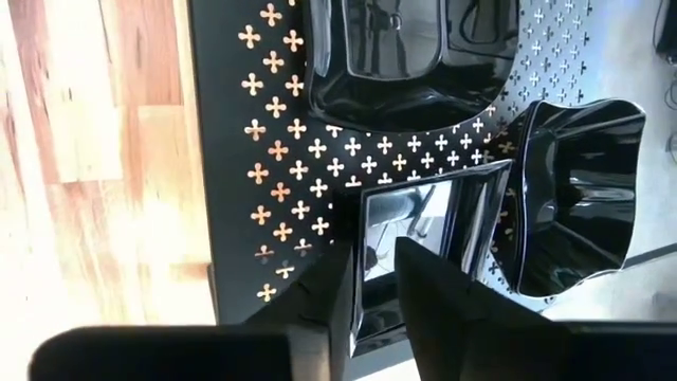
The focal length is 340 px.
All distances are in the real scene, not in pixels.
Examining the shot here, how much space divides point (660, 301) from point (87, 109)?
3588 mm

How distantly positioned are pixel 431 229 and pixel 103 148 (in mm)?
223

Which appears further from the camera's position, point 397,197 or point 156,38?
point 156,38

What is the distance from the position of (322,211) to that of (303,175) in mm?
17

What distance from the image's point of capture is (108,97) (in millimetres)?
228

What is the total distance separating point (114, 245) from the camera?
243 millimetres

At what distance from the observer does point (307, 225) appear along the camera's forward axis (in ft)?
0.461

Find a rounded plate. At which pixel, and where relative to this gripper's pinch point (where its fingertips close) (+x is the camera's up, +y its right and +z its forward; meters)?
(407,53), offset (0.073, 0.014, 0.026)

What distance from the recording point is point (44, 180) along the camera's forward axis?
0.721 ft

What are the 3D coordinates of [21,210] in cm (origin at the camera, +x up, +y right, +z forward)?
(-1.2, -20.7, 21.7)

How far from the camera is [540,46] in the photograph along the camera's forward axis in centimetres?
18.3

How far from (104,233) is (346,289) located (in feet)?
0.761

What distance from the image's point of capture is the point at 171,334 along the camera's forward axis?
0.114 feet

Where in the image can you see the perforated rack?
(286, 168)

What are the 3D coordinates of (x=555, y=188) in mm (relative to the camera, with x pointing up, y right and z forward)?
(1, 123, 199)

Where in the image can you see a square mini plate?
(424,229)

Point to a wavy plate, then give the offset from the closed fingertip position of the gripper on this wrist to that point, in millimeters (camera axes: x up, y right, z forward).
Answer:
[577, 201], offset (13, 121, 85)

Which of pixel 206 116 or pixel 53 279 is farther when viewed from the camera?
pixel 53 279

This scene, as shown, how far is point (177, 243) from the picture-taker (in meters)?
0.262

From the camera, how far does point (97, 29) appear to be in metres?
0.219
